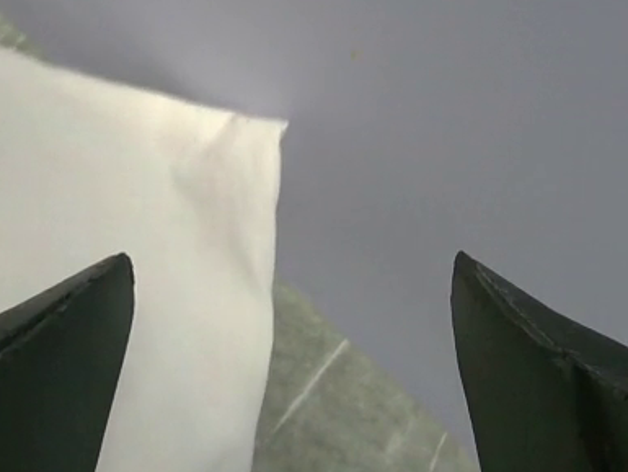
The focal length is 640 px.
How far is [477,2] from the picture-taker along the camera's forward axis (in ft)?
0.640

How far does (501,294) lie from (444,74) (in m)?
0.117

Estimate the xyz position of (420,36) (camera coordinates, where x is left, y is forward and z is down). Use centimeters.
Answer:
(-3.5, 20.8, -6.6)

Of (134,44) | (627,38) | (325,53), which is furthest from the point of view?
(134,44)

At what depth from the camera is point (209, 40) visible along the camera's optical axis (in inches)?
9.14

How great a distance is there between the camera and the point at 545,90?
208 mm

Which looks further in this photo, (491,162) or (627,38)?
(491,162)

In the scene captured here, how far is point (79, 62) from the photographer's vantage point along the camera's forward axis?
25.5cm

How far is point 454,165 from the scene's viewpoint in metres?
0.239

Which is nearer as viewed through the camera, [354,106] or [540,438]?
[540,438]

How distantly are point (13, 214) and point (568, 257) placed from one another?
206mm

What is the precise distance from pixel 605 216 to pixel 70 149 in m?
0.203

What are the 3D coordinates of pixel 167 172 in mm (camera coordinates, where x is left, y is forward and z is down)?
(59, 256, -26)

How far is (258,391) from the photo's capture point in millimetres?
269

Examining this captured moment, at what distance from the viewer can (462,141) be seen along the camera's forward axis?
23.0cm

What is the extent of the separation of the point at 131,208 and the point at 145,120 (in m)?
0.036

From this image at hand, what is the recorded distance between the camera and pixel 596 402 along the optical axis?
0.074 metres

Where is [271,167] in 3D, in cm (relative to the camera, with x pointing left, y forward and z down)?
(1.7, 26.0, -2.8)

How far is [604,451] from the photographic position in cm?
7.2

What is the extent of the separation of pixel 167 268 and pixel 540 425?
0.189 meters

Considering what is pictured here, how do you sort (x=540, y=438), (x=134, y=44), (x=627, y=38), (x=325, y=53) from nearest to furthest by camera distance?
1. (x=540, y=438)
2. (x=627, y=38)
3. (x=325, y=53)
4. (x=134, y=44)

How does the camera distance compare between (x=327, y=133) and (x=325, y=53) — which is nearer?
(x=325, y=53)

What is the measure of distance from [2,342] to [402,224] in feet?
0.624
